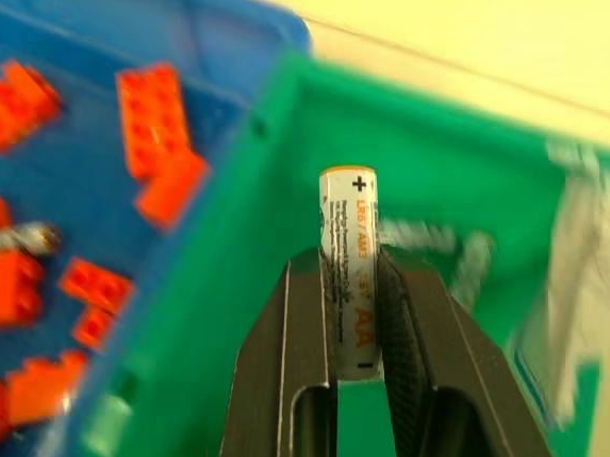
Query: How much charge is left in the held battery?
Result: I can't tell its remaining charge from a photo.
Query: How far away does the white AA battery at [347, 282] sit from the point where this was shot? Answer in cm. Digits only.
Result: 8.7
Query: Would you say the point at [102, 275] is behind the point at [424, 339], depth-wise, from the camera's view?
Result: yep
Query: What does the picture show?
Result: A dark gripper holds a white and orange AA battery over a green bin, next to a blue bin containing red-orange toy bricks.
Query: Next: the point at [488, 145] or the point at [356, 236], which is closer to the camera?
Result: point at [356, 236]
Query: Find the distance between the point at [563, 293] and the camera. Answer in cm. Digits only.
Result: 12.2
